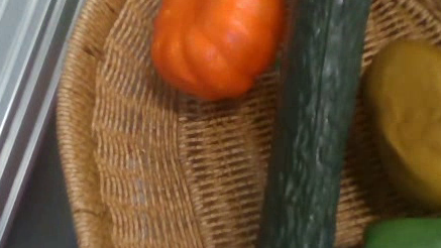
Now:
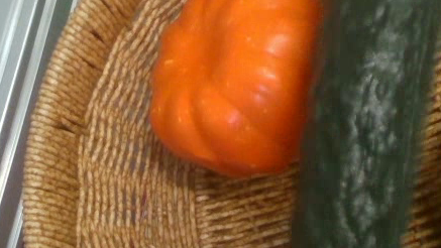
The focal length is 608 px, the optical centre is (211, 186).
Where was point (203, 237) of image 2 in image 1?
[181, 146]
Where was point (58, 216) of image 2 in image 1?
[81, 111]
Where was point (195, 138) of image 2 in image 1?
[182, 64]
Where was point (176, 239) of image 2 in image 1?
[161, 147]
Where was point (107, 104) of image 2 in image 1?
[119, 40]
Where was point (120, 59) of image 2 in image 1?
[132, 9]
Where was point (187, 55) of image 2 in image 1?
[181, 7]
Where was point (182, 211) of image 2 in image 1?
[167, 127]
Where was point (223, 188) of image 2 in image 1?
[199, 112]
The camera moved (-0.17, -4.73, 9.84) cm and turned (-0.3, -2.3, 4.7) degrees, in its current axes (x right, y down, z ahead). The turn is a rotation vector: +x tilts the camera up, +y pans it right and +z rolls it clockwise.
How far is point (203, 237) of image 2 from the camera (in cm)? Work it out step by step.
In image 1: (181, 146)
Lens distortion: small
With the camera's turn undone = (181, 146) rotated by (0.3, 2.3, -4.7) degrees = (202, 144)
Parallax in y = 144 - 237 = -93 px
Pixels from centre = 144 - 186 = -42 px
Depth = (focal length * move down - pixels from centre * move ahead) / parallax = (608 * (-4.73) - (-42) * 9.84) / (-93) = (-2875.84 - (-413.28)) / (-93) = -2462.56 / (-93) = 26.5 cm
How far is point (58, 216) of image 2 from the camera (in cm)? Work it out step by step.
In image 1: (81, 111)
Lens distortion: small
With the camera's turn undone = (81, 111) rotated by (0.3, 2.3, -4.7) degrees = (100, 118)
Parallax in y = 118 - 216 = -98 px
Pixels from centre = 118 - 186 = -68 px
Depth = (focal length * move down - pixels from centre * move ahead) / parallax = (608 * (-4.73) - (-68) * 9.84) / (-98) = (-2875.84 - (-669.12)) / (-98) = -2206.72 / (-98) = 22.5 cm
